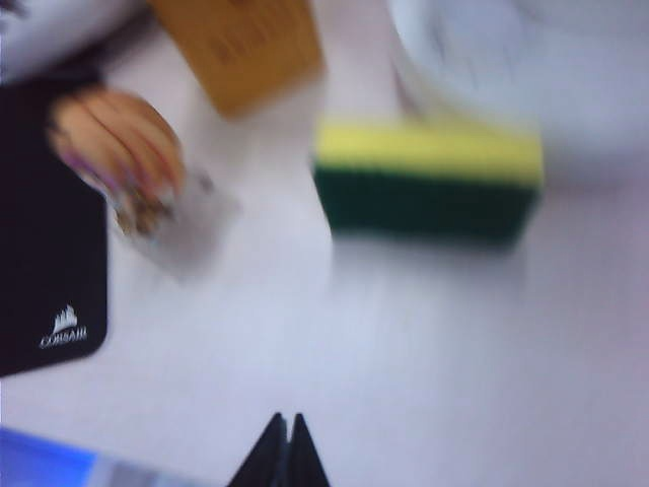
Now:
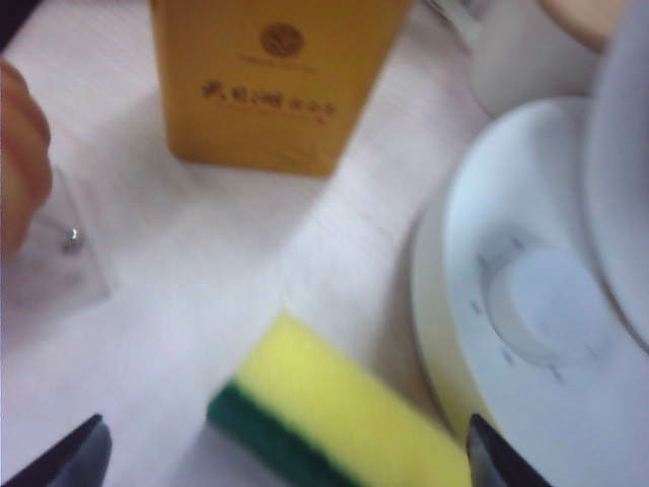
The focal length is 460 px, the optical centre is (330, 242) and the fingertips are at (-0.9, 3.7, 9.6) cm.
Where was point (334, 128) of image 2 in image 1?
[303, 32]
